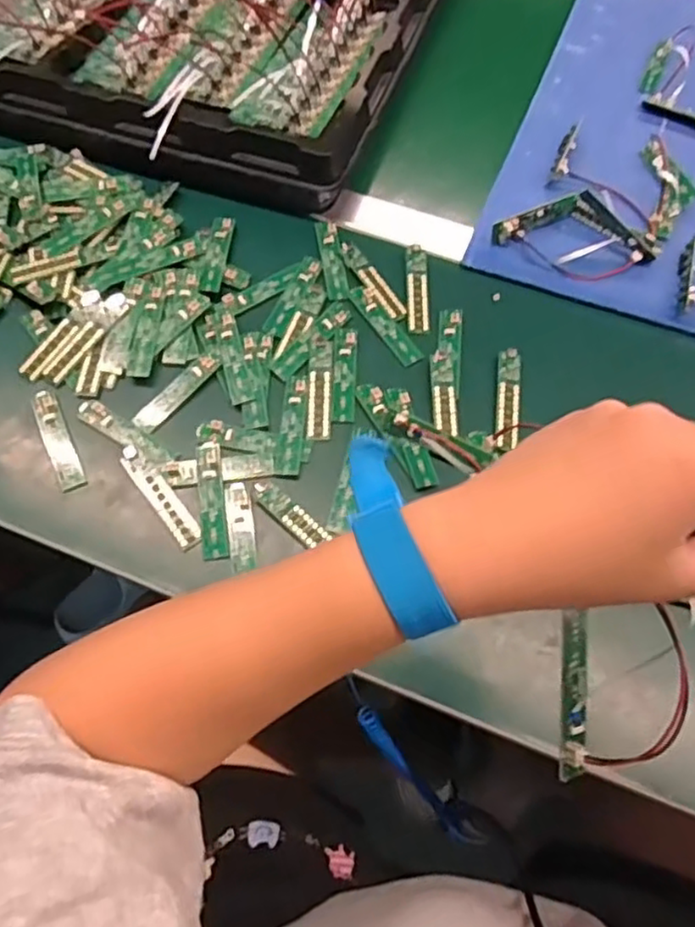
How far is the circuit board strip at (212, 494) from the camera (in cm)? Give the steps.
Opposite edges: (208, 442), (216, 560)
Real span ≈ 8.3 cm
Span in the image = sqrt((216 - 208)^2 + (560 - 442)^2) = 118 px
Focal length ≈ 680 px
Distance from the camera = focal length * real span / span in the image = 680 * 8.3 / 118 = 47.8 cm
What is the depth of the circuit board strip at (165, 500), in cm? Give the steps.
Opposite edges: (126, 449), (196, 546)
Real span ≈ 8.3 cm
Span in the image = sqrt((196 - 126)^2 + (546 - 449)^2) = 120 px
Distance from the camera = focal length * real span / span in the image = 680 * 8.3 / 120 = 47.0 cm
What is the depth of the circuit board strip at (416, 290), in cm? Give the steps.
Opposite edges: (415, 245), (419, 334)
Real span ≈ 7.4 cm
Span in the image = sqrt((419 - 415)^2 + (334 - 245)^2) = 89 px
Distance from the camera = focal length * real span / span in the image = 680 * 7.4 / 89 = 56.5 cm
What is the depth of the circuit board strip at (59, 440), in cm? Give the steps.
Opposite edges: (38, 390), (76, 489)
Real span ≈ 7.7 cm
Span in the image = sqrt((76 - 38)^2 + (489 - 390)^2) = 106 px
Distance from the camera = focal length * real span / span in the image = 680 * 7.7 / 106 = 49.4 cm
